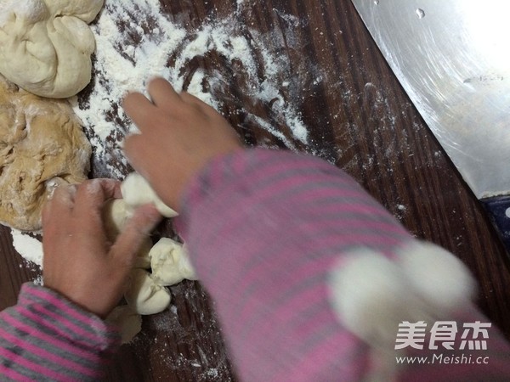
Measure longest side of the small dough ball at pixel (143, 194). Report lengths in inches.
~1.9 inches.

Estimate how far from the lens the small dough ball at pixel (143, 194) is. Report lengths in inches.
~21.6 inches.

